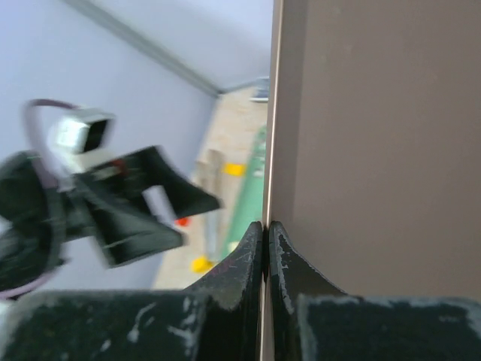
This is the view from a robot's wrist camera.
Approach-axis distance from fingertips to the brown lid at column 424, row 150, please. 3.1 cm.
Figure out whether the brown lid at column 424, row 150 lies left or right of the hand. Right.
